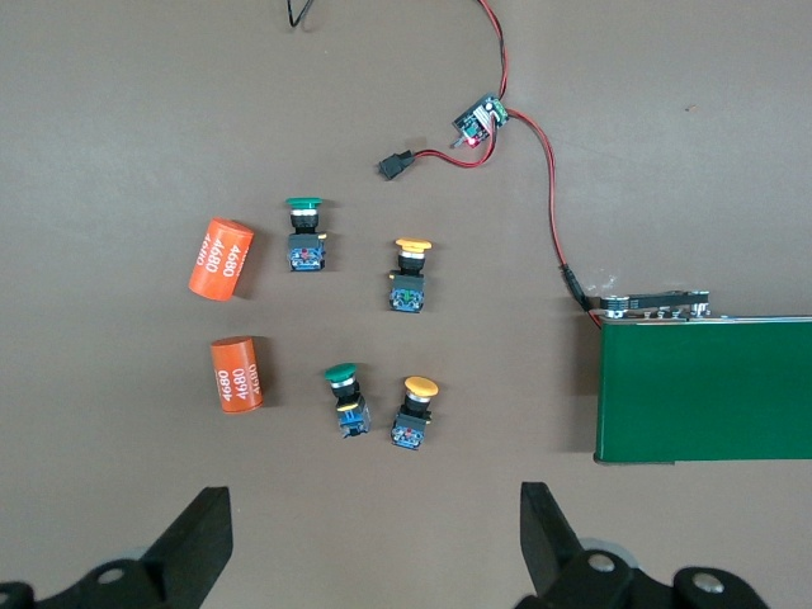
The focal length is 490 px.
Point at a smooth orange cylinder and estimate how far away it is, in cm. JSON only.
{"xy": [226, 241], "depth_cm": 51.4}
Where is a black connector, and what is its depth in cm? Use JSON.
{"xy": [393, 165], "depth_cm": 52.6}
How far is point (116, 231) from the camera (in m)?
0.556
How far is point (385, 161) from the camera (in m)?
0.526
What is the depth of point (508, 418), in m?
0.586
